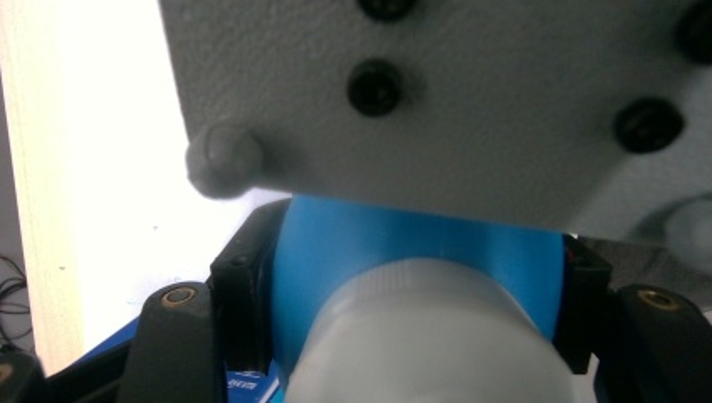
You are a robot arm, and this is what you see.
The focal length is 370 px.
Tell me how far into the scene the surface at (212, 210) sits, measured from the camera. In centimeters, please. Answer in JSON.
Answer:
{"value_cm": 36.8}
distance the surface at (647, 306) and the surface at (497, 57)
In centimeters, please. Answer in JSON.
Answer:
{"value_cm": 5.7}
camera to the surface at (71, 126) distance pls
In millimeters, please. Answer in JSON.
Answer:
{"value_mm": 364}
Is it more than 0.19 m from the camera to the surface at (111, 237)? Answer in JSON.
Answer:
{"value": true}
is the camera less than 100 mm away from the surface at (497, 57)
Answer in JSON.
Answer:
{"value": true}
